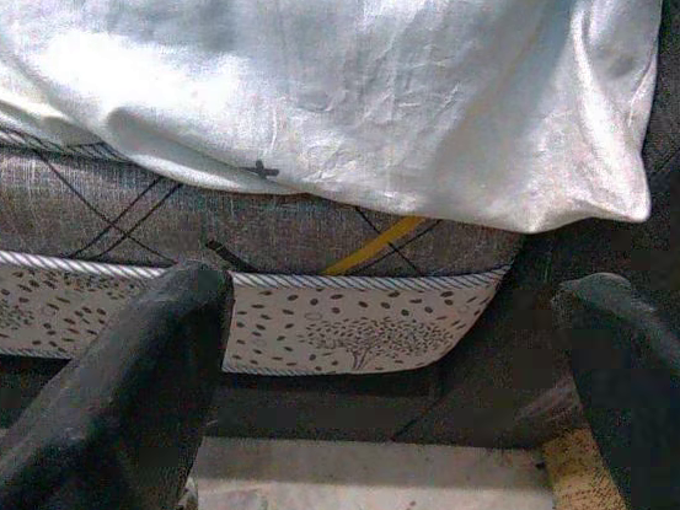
### Give the depth of the pillow at pixel column 330, row 86 relative to the camera. Report lengths in inches. Use a full sentence.
The depth at the pillow at pixel column 330, row 86 is 8.2 inches.

### The spot at pixel column 309, row 111 or the spot at pixel column 333, row 499, farther from camera? Use a full sentence.
From the camera's viewpoint, the farther of the spot at pixel column 309, row 111 and the spot at pixel column 333, row 499 is the spot at pixel column 333, row 499.

### Let me know the depth of the spot at pixel column 178, row 54. Report lengths in inches. Use a full sentence.
The camera sees the spot at pixel column 178, row 54 at a depth of 8.3 inches.

### is the spot at pixel column 274, row 135 closer than 10 inches to the camera
Yes

### distance from camera to the spot at pixel column 449, row 151 (inches)? Use a full sentence.
Along the camera's viewing axis, the spot at pixel column 449, row 151 is 8.6 inches out.

### depth from camera for the spot at pixel column 678, row 419
Report lengths in inches. Use a full sentence.
The spot at pixel column 678, row 419 appears at a camera distance of 2.5 inches.

